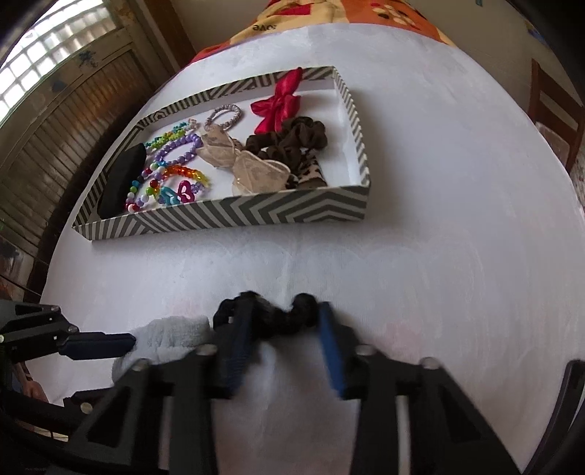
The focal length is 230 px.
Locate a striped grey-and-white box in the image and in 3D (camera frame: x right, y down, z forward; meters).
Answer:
(255, 216), at (-0.018, -0.023, 0.150)

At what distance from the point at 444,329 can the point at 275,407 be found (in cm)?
11.3

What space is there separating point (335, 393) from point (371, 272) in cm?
7.7

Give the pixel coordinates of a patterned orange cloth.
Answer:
(329, 18)

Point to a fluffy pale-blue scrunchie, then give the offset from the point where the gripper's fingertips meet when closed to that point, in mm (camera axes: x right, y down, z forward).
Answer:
[171, 334], offset (-69, 16, -11)

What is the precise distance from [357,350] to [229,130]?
0.258 meters

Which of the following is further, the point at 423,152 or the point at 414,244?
the point at 423,152

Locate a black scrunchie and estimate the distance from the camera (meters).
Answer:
(281, 314), 0.122 meters

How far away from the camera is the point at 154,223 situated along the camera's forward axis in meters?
0.166

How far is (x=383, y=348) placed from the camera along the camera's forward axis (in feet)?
0.364

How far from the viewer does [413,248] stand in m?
0.132

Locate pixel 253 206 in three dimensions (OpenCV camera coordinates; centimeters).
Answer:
(-1.8, -2.7, 14.0)

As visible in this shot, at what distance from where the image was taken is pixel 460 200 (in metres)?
0.137

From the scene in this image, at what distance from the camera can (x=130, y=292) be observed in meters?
0.167

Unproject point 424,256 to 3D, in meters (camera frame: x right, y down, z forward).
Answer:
(0.095, 0.004, 0.128)

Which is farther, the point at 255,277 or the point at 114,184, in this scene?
the point at 114,184

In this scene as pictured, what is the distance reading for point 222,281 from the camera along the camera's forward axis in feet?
0.499

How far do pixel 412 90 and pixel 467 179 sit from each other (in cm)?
17.8

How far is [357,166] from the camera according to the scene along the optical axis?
147mm

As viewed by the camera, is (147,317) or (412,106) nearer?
(147,317)

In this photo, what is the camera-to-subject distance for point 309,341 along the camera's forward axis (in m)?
0.122
